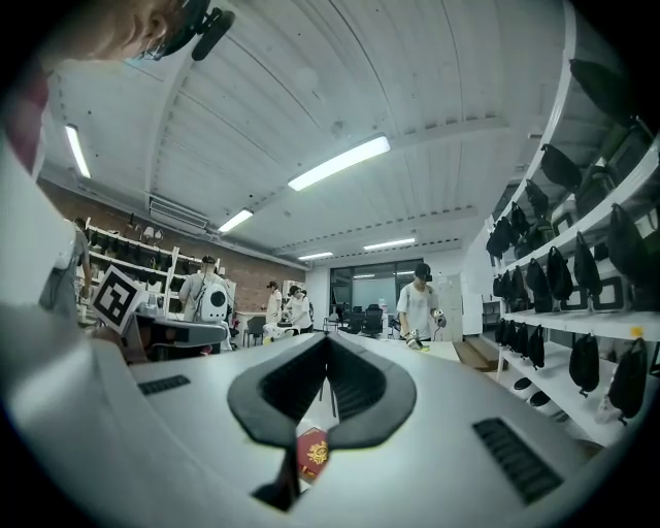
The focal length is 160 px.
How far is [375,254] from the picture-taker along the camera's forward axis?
16.616 ft

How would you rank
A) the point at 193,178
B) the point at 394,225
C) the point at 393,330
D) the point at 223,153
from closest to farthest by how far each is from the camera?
the point at 223,153
the point at 193,178
the point at 394,225
the point at 393,330

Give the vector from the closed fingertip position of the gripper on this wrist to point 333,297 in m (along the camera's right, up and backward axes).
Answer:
(0.163, -1.331, -5.228)

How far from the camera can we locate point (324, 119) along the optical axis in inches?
49.44

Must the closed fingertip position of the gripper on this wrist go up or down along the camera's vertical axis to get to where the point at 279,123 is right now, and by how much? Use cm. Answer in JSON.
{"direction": "up", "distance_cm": 146.1}

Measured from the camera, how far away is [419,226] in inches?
115.28

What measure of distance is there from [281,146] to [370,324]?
4.48 m

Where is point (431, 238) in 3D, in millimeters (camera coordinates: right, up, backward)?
(2901, 547, -3922)

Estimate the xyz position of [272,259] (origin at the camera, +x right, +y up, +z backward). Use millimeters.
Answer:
(-1792, -42, -4772)

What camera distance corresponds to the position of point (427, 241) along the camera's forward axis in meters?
4.12

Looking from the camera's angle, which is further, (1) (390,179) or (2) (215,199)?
(2) (215,199)

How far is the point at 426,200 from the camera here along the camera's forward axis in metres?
2.39

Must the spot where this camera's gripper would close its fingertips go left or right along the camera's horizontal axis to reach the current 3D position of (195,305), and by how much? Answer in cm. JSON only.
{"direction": "left", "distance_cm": 157.6}

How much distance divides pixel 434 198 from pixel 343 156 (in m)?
1.96

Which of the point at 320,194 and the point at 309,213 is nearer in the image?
the point at 320,194

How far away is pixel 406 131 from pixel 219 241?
443.7 centimetres

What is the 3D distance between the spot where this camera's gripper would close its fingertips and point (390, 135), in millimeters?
2001

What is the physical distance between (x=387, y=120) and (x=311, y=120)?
2.498ft

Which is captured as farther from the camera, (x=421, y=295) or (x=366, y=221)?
(x=366, y=221)

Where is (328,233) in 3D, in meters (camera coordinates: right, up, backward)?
(-0.017, 0.622, -3.902)

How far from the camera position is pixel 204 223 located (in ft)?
9.54

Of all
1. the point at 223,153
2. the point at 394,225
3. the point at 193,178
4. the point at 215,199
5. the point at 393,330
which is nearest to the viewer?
the point at 223,153

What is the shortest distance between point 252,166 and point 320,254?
9.965 ft

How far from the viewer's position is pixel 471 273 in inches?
130.56

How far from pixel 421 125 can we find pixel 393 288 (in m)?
4.39

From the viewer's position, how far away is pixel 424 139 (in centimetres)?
119.7

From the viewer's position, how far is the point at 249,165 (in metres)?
1.81
